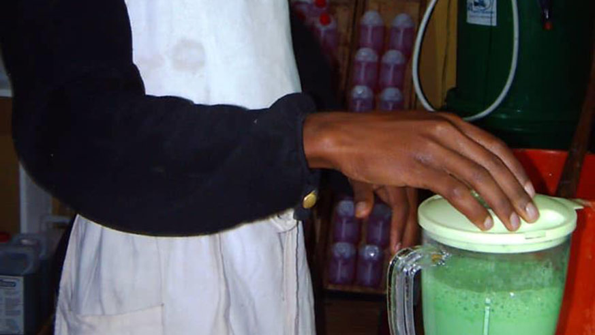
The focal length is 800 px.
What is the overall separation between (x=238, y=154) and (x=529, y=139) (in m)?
1.96

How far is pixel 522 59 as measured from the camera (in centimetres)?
240

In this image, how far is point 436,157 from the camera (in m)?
0.60

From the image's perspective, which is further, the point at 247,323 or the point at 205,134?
the point at 247,323

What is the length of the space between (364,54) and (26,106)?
216 cm

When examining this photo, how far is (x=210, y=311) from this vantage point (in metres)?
0.90

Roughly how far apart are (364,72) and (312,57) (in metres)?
1.73

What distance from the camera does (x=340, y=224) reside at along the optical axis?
9.43 feet

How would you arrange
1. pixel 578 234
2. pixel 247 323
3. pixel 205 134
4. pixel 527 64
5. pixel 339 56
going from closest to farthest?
pixel 205 134, pixel 578 234, pixel 247 323, pixel 527 64, pixel 339 56

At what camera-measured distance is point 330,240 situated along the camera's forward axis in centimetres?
290

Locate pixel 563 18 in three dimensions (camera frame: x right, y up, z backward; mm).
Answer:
(779, 438, -2359)

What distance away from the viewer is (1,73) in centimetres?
226

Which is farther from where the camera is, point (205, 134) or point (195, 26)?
point (195, 26)

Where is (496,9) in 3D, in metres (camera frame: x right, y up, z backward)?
(0.59, 0.47, -2.38)

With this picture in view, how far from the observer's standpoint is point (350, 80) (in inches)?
112

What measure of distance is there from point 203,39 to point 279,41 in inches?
4.4

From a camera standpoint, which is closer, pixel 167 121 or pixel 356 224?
pixel 167 121

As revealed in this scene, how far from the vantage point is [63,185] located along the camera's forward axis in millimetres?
708

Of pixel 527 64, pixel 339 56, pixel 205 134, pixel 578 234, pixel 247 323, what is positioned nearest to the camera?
pixel 205 134

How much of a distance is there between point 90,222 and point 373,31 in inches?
80.5

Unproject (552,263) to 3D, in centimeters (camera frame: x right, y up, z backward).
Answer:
(22, -8, -69)

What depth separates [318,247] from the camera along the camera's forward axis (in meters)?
2.85

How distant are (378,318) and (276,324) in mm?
1787
